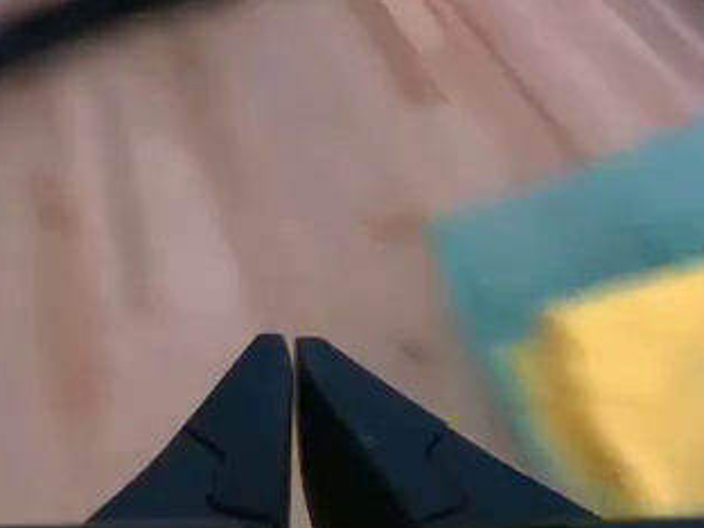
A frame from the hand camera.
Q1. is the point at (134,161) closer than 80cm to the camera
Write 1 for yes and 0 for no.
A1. 1

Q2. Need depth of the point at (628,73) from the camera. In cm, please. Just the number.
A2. 50.1

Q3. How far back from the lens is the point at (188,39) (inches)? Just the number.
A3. 23.2

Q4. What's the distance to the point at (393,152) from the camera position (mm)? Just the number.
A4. 494

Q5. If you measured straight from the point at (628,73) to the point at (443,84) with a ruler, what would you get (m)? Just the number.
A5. 0.116

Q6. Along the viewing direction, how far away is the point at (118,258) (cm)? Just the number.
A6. 47.9

